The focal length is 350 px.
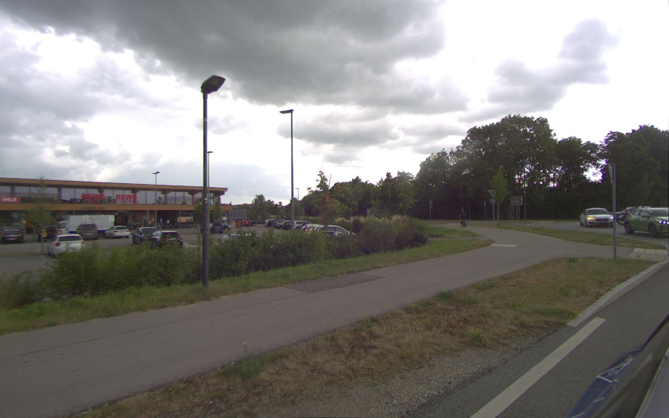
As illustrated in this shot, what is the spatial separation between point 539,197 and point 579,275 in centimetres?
5104

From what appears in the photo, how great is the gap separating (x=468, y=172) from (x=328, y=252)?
52.5 m

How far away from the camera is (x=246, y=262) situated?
34.9 ft

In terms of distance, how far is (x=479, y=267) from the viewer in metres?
8.86

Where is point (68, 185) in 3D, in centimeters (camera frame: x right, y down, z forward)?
(-4458, -314, 5899)

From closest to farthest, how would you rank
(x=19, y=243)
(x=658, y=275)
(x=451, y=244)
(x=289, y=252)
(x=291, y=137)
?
1. (x=658, y=275)
2. (x=289, y=252)
3. (x=451, y=244)
4. (x=291, y=137)
5. (x=19, y=243)

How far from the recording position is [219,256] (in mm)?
10482

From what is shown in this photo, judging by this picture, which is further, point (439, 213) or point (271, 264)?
point (439, 213)

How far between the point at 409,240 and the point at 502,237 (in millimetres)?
5000

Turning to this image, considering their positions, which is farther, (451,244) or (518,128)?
(518,128)

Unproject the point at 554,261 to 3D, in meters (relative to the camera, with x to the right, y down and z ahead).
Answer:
(6.12, 1.47, 9.44)

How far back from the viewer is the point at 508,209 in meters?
55.4

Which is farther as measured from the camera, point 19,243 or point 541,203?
point 541,203

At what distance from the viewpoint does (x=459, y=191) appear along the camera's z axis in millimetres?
64944

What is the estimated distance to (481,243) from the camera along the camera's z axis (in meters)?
14.7

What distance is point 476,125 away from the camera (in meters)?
59.2

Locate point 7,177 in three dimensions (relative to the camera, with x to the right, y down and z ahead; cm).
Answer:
(-4858, -399, 5205)

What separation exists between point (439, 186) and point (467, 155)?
8845 millimetres

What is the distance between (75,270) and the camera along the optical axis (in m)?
9.01

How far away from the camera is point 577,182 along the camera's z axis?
5727 centimetres

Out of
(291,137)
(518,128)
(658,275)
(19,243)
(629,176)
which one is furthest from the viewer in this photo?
(518,128)

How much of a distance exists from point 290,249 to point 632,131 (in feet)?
199

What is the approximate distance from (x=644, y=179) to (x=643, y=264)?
174ft
